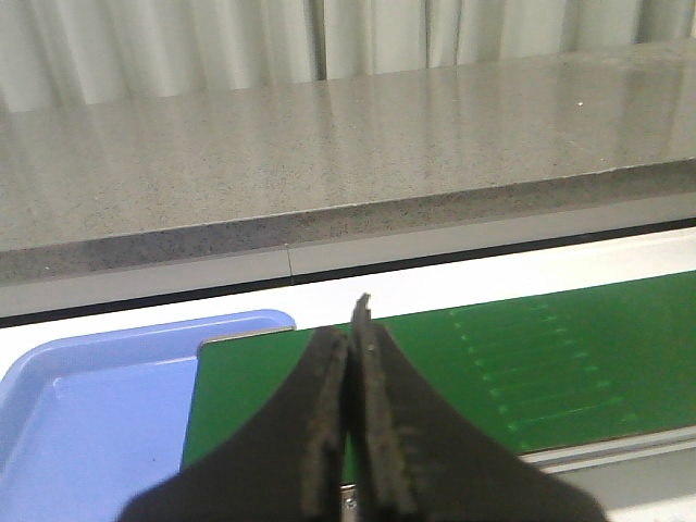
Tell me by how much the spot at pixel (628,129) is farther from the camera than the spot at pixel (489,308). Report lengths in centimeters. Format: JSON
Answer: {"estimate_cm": 26.3}
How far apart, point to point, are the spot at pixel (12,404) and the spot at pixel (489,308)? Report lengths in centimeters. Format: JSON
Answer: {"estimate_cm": 41.1}
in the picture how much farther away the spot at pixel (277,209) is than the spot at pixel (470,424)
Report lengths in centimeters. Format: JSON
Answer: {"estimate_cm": 51.5}
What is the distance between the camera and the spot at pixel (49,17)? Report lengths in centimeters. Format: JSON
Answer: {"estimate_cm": 101.6}
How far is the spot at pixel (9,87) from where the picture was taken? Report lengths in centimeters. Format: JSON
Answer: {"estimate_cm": 105.0}
